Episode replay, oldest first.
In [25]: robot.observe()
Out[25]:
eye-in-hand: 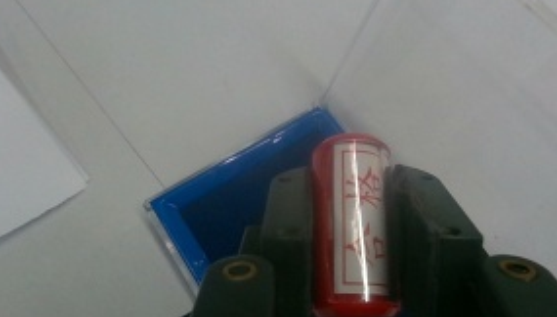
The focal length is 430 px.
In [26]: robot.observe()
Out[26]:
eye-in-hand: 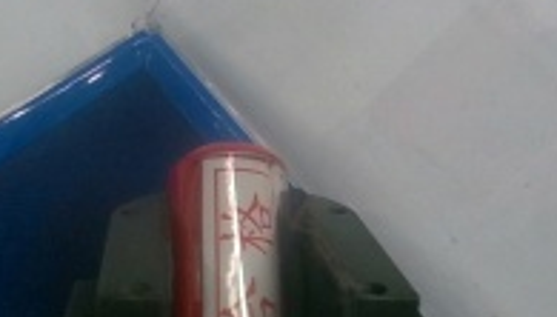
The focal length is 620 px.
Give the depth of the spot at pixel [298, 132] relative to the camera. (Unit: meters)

0.171 m

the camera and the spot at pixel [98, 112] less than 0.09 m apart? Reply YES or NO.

NO

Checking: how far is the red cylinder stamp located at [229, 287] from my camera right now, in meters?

0.088 m

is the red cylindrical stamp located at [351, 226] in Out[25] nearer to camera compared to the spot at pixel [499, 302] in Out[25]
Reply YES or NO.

NO

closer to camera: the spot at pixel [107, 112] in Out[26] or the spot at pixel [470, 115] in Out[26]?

the spot at pixel [107, 112] in Out[26]

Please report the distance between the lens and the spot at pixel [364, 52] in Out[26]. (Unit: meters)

0.186 m

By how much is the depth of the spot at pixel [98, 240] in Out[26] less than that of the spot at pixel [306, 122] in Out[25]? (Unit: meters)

0.049 m

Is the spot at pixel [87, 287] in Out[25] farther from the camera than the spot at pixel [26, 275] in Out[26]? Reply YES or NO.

YES

